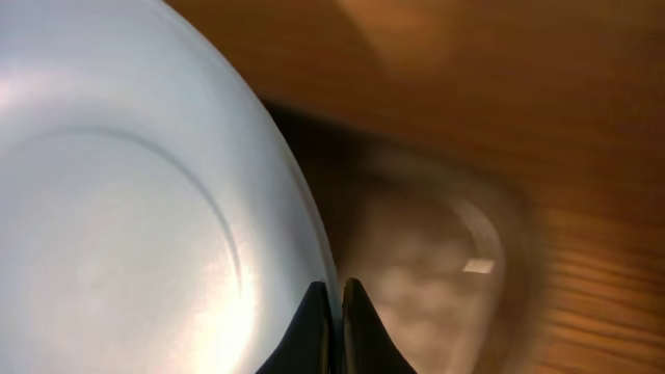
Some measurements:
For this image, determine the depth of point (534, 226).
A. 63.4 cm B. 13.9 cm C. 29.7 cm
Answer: B
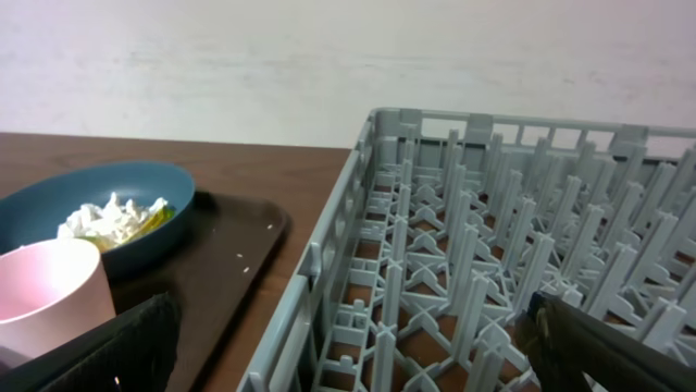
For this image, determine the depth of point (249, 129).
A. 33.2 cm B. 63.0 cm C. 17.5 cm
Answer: B
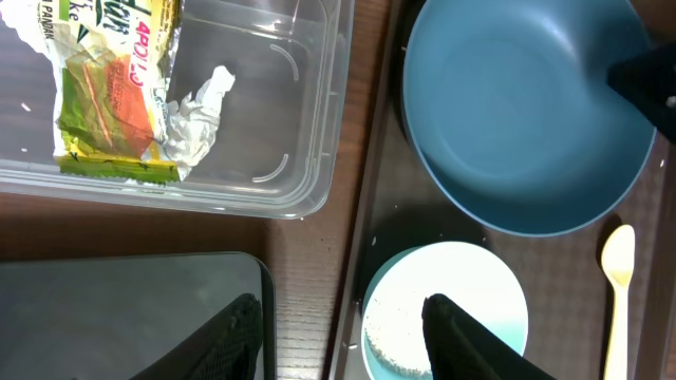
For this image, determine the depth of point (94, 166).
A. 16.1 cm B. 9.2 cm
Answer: A
